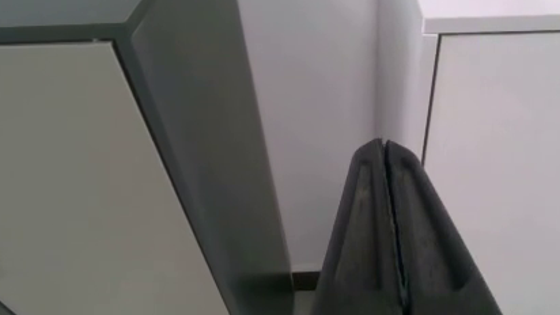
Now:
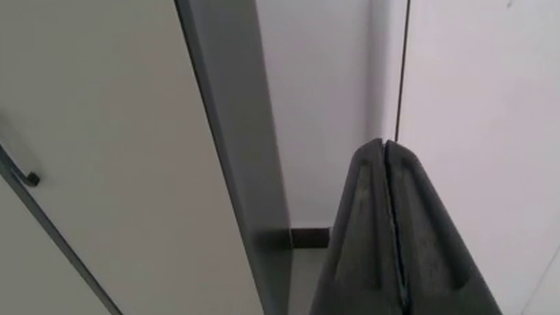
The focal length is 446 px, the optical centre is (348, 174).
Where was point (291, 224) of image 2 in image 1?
[292, 268]
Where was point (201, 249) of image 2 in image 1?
out of view
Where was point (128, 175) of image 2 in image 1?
[94, 267]
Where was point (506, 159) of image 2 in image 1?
[546, 241]
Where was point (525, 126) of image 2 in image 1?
out of view
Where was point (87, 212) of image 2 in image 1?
[51, 300]
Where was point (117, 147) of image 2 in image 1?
[77, 240]
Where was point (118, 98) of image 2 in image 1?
[72, 191]
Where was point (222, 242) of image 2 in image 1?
out of view
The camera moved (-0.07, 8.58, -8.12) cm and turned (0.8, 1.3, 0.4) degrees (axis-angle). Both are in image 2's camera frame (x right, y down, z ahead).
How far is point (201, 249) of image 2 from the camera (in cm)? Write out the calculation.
In image 1: out of view, so can't triangulate
Depth by eye ≈ 54.9 cm
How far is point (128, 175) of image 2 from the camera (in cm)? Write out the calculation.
In image 1: (94, 267)
Lens distortion: small
Without the rotation = (94, 267) rotated by (-0.8, -1.3, -0.4) degrees = (80, 277)
Parallax in y = 277 - 175 = 102 px
Pixels from centre = 277 - 174 = 103 px
Depth = (focal length × move down - pixels from centre × move ahead) / parallax = (446 × 8.58 - 103 × (-8.12)) / 102 = (3826.68 - (-836.36)) / 102 = 4663.04 / 102 = 45.7 cm
